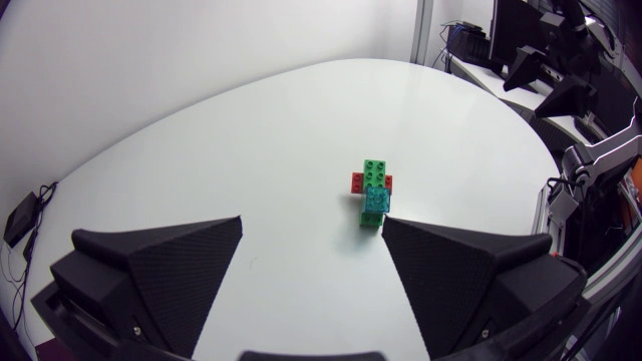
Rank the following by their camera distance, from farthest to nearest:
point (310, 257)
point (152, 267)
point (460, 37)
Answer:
point (460, 37)
point (310, 257)
point (152, 267)

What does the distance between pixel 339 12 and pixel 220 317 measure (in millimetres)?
1004

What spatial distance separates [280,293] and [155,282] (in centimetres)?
24.1

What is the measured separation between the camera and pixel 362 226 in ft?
1.04

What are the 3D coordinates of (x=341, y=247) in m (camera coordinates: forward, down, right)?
(0.293, 0.114, 0.043)

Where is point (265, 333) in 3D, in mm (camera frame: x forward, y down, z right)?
(207, 197, -52)

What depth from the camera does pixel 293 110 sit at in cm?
56.4

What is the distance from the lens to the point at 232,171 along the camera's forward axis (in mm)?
408

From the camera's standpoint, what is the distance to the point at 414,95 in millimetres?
637

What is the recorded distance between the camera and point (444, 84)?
0.73m

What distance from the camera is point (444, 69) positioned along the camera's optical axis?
4.188ft

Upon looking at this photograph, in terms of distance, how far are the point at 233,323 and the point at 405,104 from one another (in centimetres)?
63.2

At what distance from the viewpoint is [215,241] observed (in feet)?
0.25

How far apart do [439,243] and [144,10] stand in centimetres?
72.9

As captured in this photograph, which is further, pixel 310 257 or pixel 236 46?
pixel 236 46

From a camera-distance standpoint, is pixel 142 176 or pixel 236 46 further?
pixel 236 46

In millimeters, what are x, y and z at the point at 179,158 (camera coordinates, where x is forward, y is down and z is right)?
(441, -9, -287)

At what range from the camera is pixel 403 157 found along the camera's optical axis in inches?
16.65

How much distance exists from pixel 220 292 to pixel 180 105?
594 millimetres

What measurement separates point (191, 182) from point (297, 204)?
0.695 feet

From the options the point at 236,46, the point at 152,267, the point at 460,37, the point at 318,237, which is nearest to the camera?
the point at 152,267

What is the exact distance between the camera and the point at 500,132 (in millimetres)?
497

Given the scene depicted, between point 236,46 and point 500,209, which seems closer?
point 500,209
